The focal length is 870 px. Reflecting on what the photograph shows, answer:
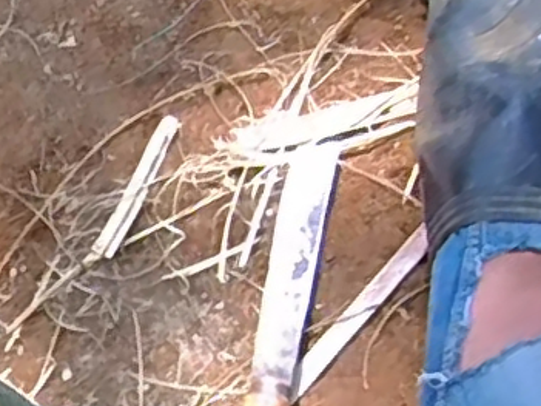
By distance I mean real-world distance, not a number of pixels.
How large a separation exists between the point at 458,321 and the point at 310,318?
0.15 m

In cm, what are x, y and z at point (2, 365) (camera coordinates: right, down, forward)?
(-22.6, 13.7, 71.5)

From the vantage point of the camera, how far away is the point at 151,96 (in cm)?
79.0

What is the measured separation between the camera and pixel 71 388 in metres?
0.71

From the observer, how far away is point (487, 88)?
2.319 ft

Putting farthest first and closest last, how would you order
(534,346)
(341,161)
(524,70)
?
(341,161) > (524,70) > (534,346)

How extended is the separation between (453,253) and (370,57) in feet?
0.81

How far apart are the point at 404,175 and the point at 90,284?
0.29 m

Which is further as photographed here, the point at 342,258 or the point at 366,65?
the point at 366,65

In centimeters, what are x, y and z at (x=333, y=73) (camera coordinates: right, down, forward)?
(5.7, -11.9, 80.7)

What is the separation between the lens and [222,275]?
72.2 centimetres

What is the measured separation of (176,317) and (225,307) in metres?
0.04

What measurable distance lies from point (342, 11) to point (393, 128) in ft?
0.42

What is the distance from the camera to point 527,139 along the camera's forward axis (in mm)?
676

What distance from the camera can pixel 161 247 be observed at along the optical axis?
73.8 centimetres

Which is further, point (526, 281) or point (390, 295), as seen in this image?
point (390, 295)

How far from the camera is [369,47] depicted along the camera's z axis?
0.83 m

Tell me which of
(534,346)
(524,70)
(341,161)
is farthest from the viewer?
(341,161)

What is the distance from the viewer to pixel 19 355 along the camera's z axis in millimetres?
717

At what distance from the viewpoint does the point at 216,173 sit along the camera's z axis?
75.7 centimetres

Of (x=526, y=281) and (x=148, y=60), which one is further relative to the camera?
(x=148, y=60)

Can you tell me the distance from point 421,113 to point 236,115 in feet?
0.53

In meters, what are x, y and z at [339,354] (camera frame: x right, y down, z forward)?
(0.055, 0.121, 0.709)
